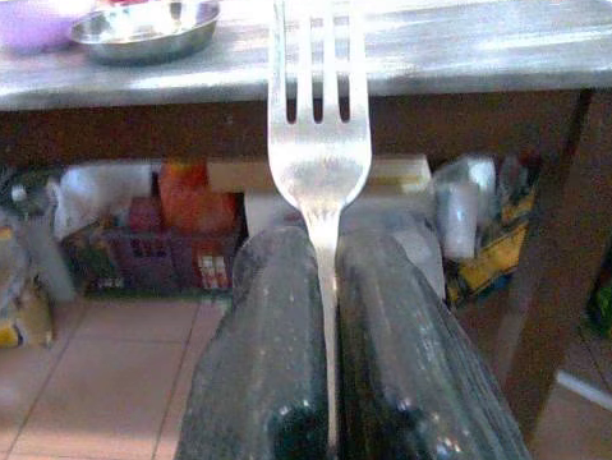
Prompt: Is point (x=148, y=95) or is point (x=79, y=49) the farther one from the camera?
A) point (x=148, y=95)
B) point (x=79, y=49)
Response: B

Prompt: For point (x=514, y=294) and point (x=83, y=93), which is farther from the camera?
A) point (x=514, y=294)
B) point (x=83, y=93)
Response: A

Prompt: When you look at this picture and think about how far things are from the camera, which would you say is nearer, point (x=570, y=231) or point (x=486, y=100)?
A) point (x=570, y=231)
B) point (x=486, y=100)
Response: B

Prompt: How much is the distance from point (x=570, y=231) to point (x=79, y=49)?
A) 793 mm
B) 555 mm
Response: B

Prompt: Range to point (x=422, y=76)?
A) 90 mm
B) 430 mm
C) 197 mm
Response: B

